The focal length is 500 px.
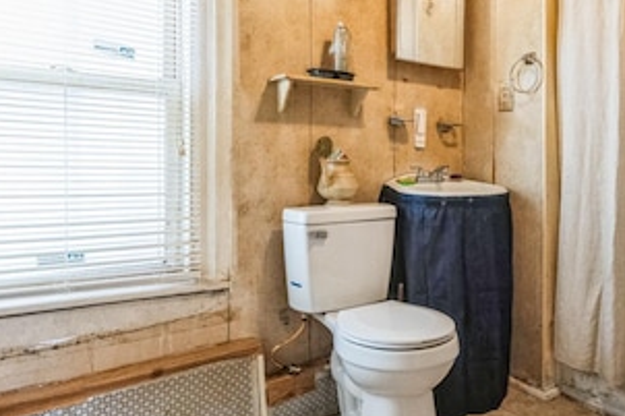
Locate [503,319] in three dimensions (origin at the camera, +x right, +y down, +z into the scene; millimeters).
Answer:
(801, 457, 1967)

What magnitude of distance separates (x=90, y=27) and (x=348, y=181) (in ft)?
3.28

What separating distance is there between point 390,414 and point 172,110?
1.27 meters

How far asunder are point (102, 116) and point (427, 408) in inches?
55.6

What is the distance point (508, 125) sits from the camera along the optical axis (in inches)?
84.0

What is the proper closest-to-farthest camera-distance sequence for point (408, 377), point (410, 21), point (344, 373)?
point (408, 377) → point (344, 373) → point (410, 21)

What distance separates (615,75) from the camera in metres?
1.63

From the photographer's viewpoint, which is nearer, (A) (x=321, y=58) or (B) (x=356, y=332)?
(B) (x=356, y=332)

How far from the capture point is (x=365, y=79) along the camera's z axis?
219 centimetres

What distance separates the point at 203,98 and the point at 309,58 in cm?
44

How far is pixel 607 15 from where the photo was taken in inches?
65.8

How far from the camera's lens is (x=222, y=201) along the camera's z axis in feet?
6.50

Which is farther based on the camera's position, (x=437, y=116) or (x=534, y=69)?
(x=437, y=116)

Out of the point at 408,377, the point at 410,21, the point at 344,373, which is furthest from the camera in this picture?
the point at 410,21

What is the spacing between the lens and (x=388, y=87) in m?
2.23

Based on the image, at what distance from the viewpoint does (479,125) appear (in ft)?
7.56

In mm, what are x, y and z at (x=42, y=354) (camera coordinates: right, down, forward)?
(-751, 417, 1794)

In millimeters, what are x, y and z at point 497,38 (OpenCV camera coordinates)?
(885, -810, 2155)

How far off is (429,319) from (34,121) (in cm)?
137

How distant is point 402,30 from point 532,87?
0.65 metres

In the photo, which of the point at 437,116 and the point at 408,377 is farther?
the point at 437,116

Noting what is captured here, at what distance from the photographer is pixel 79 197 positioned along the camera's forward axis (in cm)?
181

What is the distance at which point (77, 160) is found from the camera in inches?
71.1
